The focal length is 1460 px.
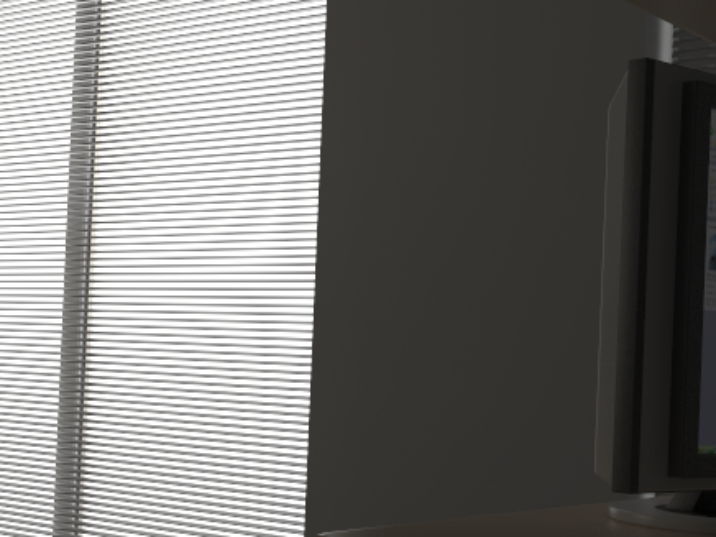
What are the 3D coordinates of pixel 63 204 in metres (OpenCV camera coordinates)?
(-0.85, -0.19, 4.19)

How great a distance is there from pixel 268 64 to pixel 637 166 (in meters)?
2.45

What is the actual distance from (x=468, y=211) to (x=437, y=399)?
413mm

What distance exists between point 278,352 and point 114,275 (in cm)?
53

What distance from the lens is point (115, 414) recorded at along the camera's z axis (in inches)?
151

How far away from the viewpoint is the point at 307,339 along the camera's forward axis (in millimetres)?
3471

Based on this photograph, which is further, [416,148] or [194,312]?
[194,312]

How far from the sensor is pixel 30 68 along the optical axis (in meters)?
4.32

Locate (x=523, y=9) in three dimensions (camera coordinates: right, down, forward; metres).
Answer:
(0.34, -0.54, 3.12)

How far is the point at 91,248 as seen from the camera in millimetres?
4102

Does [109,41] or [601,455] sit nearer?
[601,455]

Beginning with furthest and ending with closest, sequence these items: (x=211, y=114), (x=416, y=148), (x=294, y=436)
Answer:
(x=211, y=114) > (x=294, y=436) > (x=416, y=148)

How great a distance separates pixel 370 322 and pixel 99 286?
1095 mm

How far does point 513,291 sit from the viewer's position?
308 cm

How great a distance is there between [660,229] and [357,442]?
206 cm

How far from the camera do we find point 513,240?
309cm

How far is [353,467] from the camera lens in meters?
3.28

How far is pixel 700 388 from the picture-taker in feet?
4.25

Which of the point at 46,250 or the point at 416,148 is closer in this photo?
the point at 416,148

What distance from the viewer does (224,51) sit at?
146 inches

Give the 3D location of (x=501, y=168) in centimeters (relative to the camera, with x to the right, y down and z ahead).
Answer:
(30, -21, 312)

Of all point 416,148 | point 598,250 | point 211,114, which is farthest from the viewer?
point 211,114

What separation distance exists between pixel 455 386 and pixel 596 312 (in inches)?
14.3
